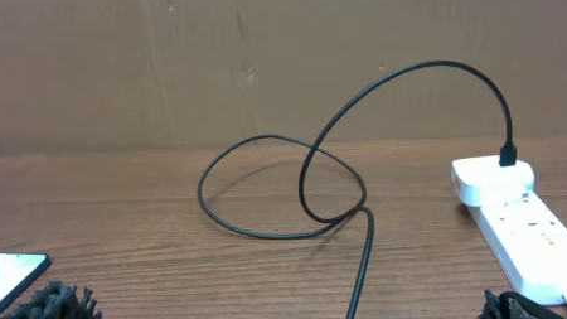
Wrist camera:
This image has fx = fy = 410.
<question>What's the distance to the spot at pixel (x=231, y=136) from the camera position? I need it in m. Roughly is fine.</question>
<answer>approximately 0.66 m</answer>
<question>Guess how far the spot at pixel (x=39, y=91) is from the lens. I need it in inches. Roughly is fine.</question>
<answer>approximately 27 in</answer>
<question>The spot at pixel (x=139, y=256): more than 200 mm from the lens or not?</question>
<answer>yep</answer>
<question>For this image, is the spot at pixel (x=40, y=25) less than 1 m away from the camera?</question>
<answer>yep</answer>
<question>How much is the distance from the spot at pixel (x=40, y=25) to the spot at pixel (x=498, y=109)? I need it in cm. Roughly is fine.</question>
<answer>approximately 70 cm</answer>
